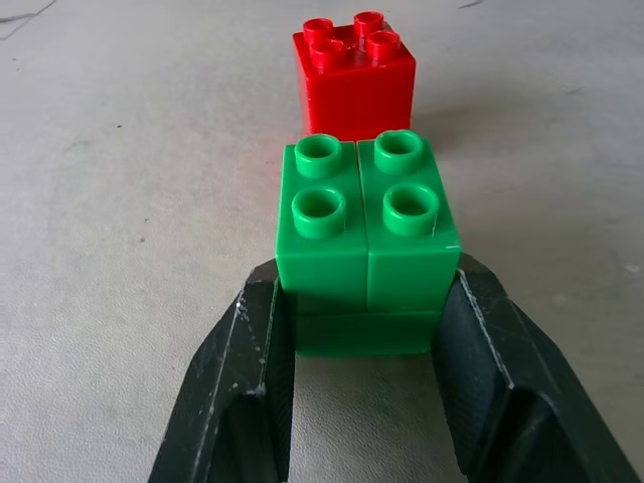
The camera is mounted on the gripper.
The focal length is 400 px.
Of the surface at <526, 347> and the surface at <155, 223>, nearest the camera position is the surface at <526, 347>.
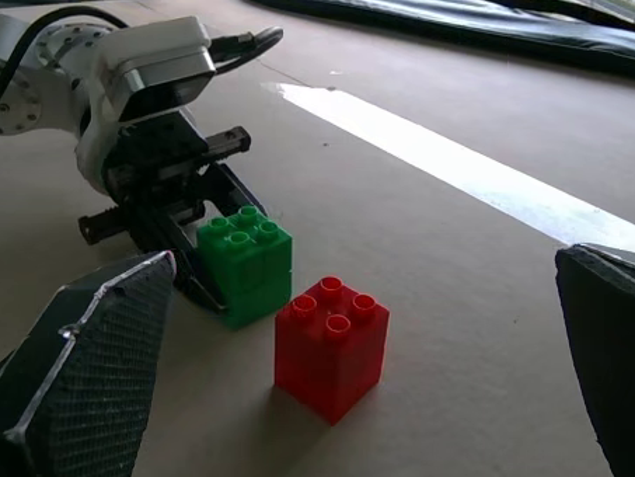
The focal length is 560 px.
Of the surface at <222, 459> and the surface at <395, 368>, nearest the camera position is the surface at <222, 459>.
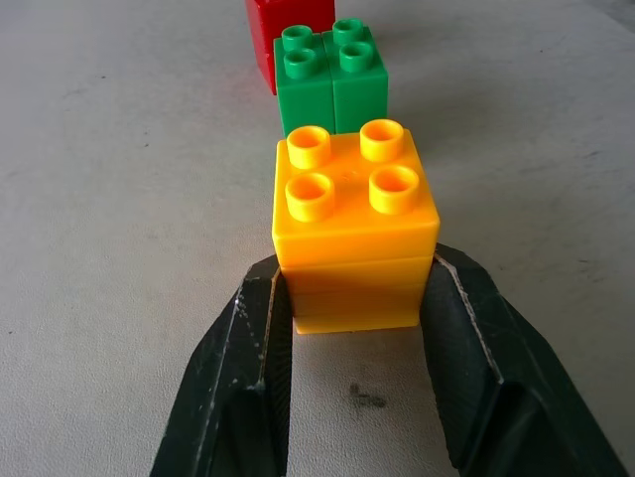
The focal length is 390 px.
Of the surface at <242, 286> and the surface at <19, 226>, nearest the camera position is the surface at <242, 286>.
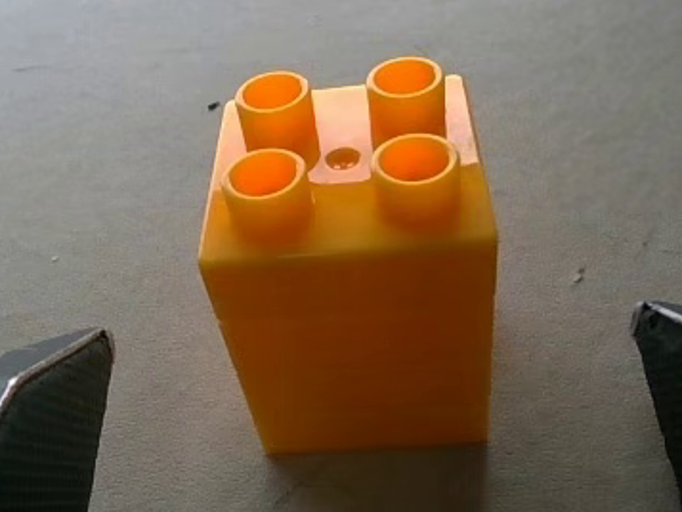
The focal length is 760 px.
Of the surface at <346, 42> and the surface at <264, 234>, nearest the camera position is the surface at <264, 234>.
